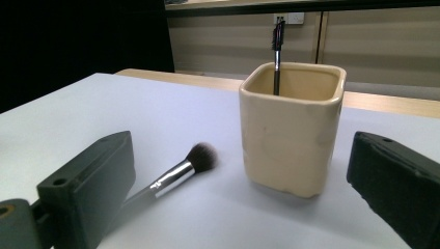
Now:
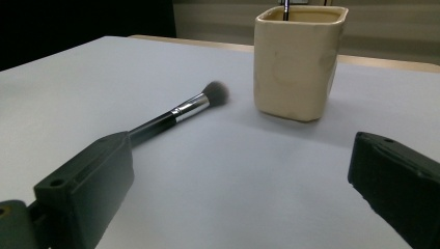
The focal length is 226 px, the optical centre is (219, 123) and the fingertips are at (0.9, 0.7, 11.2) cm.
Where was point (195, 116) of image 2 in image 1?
[178, 188]
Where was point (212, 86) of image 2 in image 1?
[197, 151]
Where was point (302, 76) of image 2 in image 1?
[297, 154]
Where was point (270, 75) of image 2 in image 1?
[260, 149]
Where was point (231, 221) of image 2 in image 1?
out of view
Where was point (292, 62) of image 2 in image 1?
[284, 140]
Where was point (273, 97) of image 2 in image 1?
[265, 170]
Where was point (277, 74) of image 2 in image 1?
[268, 148]
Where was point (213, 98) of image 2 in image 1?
[198, 164]
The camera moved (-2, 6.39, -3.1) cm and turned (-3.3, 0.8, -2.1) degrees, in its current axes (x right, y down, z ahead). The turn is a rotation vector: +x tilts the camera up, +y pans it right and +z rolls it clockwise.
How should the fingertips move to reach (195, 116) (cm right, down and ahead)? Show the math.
Same point in image 1: (178, 188)
Lens distortion: small
With the camera's turn undone = (178, 188) rotated by (3.3, -0.8, 2.1) degrees = (173, 173)
Parallax in y = 173 − 116 = 57 px
Pixels from centre = 173 − 123 = 50 px
Depth = (focal length × move down − pixels from centre × move ahead) ÷ parallax = (226 × 6.39 − 50 × (-3.1)) ÷ 57 = (1444.14 − (-155)) ÷ 57 = 1599.14 ÷ 57 = 28.1 cm
Right of the camera = (x − centre x) × depth ÷ focal length = (195 − 219) × 28.1 ÷ 226 = -3.0 cm
Down from the camera = (y − centre y) × depth ÷ focal length = (116 − 123) × 28.1 ÷ 226 = -0.9 cm
Offset = (right, down, depth) − fingertips = (-3.0, -0.9, 28.1) − (0.9, 0.7, 11.2) = (-3.9, -1.6, 16.9) cm
Between the fingers? no
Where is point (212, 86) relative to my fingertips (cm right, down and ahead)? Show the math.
Same point in image 1: (197, 151)
Lens distortion: small
With the camera's turn undone = (197, 151) rotated by (3.3, -0.8, 2.1) degrees = (193, 137)
Parallax in y = 137 − 86 = 51 px
Pixels from centre = 137 − 123 = 14 px
Depth = (focal length × move down − pixels from centre × move ahead) ÷ parallax = (226 × 6.39 − 14 × (-3.1)) ÷ 51 = (1444.14 − (-43.4)) ÷ 51 = 1487.54 ÷ 51 = 29.2 cm
Right of the camera = (x − centre x) × depth ÷ focal length = (212 − 219) × 29.2 ÷ 226 = -0.9 cm
Down from the camera = (y − centre y) × depth ÷ focal length = (86 − 123) × 29.2 ÷ 226 = -4.8 cm
Offset = (right, down, depth) − fingertips = (-0.9, -4.8, 29.2) − (0.9, 0.7, 11.2) = (-1.8, -5.5, 18.0) cm
Between the fingers? no
